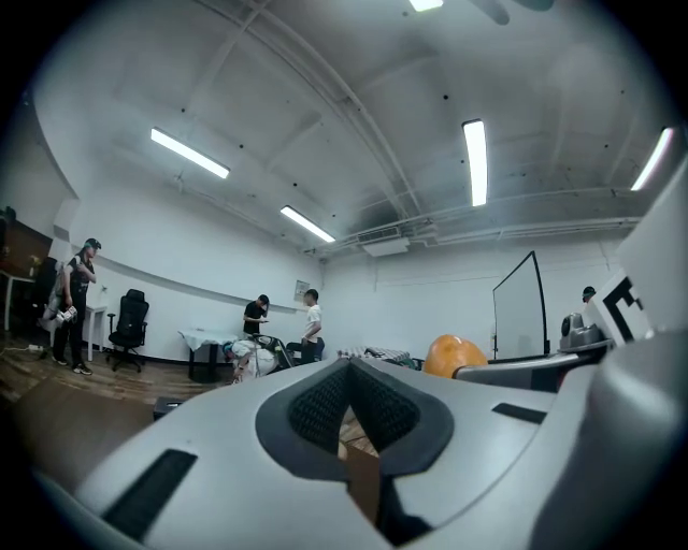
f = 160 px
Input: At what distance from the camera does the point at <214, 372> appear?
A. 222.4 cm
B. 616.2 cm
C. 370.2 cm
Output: A.
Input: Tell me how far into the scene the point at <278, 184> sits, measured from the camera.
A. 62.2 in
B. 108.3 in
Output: B.
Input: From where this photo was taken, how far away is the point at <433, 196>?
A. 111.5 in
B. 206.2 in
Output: A.
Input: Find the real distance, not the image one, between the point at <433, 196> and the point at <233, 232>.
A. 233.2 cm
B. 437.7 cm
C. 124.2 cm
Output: B.
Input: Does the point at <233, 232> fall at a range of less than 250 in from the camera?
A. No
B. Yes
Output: B.
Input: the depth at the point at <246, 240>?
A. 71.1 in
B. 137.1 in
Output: B.
